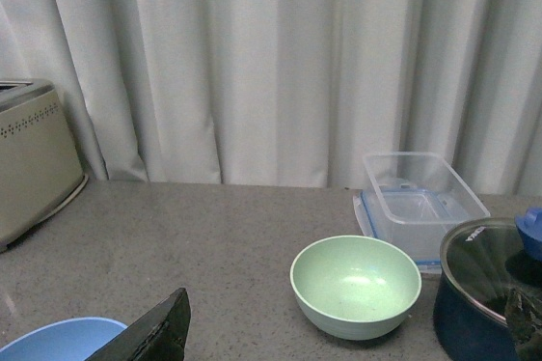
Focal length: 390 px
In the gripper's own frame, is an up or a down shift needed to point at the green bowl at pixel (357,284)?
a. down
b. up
a
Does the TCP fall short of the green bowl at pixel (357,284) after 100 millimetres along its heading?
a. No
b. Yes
b
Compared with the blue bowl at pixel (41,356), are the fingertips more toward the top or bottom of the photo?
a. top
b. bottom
a
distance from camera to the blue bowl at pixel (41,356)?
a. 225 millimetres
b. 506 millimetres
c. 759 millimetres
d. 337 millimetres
d
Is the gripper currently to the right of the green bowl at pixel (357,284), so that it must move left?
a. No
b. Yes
a
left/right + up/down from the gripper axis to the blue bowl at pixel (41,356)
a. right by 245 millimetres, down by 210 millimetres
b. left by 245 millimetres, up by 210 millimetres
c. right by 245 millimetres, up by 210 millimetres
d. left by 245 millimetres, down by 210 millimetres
d
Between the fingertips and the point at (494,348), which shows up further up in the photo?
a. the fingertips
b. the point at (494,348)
a
